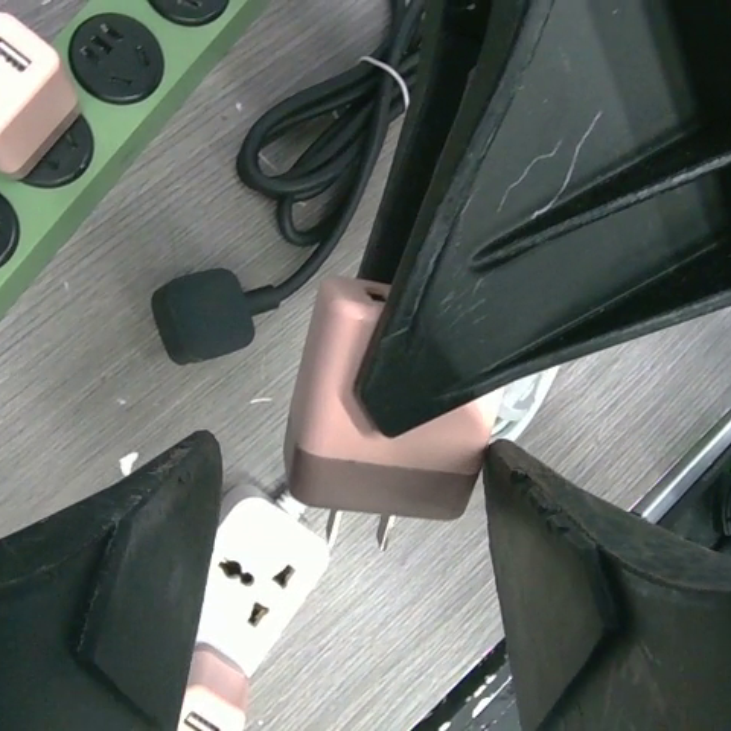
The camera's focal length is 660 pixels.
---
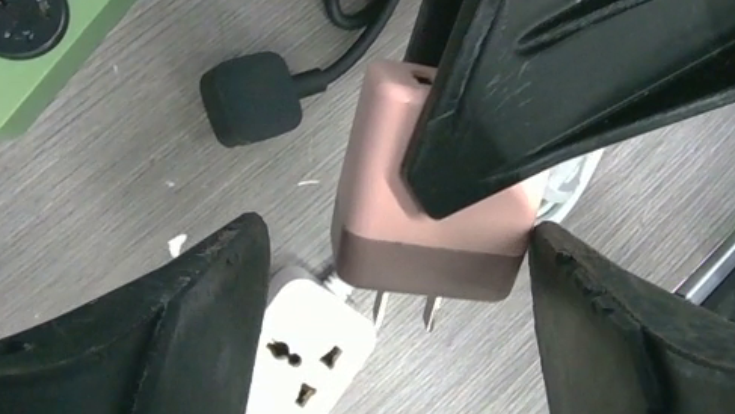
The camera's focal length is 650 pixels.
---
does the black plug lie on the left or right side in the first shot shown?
Left
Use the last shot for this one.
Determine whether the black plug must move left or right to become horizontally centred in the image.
Right
